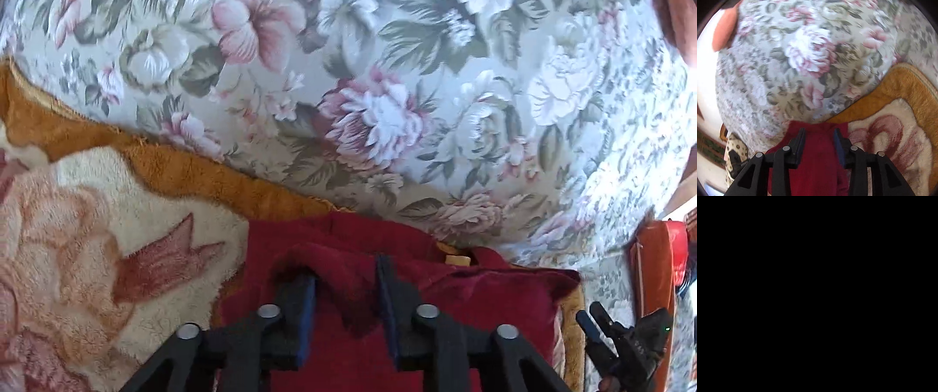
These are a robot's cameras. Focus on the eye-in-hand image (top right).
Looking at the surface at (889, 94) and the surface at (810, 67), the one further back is the surface at (810, 67).
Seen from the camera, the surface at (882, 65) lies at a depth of 15.6 cm.
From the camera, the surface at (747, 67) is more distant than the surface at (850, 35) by 7.5 cm.
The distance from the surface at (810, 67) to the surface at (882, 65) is 16.7 cm.
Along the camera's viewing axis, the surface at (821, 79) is 21.0 cm out.
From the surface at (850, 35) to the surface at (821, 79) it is 12.5 cm.
